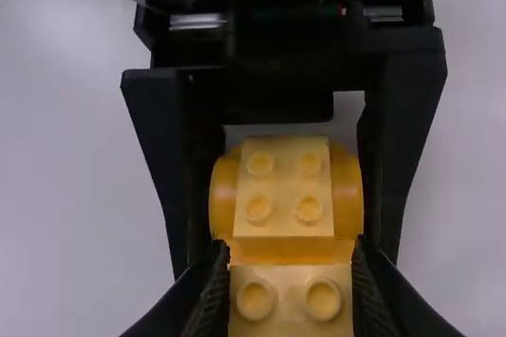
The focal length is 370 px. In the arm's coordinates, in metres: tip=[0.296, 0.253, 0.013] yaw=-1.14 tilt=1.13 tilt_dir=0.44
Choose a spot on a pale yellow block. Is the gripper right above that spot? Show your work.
Pale yellow block: at (287, 306)
Going straight down, the gripper lands at: (293, 265)
Offset right in the picture ≈ -0.001 m
Offset up in the picture ≈ -0.010 m
Picture right, in the arm's axes = (cos(yaw), sin(yaw)) = (cos(-1.14), sin(-1.14)) = (0.418, -0.909)
Picture up, in the arm's axes = (-sin(yaw), cos(yaw)) = (0.909, 0.418)
Move = offset right * picture right + offset up * picture up = -0.001 * (0.418, -0.909) + (-0.010) * (0.909, 0.418) = (-0.010, -0.003) m
Goal = tip + move = (0.296, 0.253) + (-0.010, -0.003) = (0.286, 0.250) m
Length of the move = sqrt((-0.010)^2 + (-0.003)^2) = 0.010 m
Lined up (within 0.02 m)? 0.010 < 0.02, so yes
